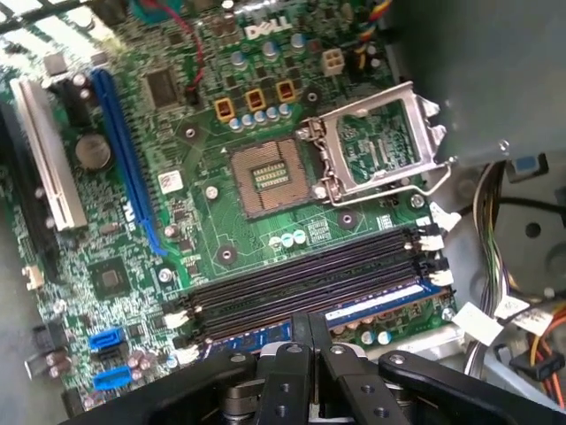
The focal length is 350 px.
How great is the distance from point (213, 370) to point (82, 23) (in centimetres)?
21.0

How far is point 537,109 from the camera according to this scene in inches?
4.73

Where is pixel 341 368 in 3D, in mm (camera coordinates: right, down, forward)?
(17, 45, 102)

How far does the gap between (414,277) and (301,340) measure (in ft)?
0.335

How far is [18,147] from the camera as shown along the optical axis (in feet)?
0.653

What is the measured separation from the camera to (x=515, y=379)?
0.169 metres

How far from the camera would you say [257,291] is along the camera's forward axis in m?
0.206

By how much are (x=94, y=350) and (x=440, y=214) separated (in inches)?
8.95

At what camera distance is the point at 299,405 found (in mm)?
81

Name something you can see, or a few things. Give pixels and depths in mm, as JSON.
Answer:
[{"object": "motherboard", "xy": [222, 222], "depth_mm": 209}]

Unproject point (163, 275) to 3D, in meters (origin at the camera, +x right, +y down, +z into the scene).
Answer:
(-0.072, 0.036, 0.209)

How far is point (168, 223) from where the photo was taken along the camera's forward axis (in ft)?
0.684

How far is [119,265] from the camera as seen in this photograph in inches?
8.22

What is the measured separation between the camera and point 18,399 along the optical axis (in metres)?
0.184

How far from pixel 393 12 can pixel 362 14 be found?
0.018 meters
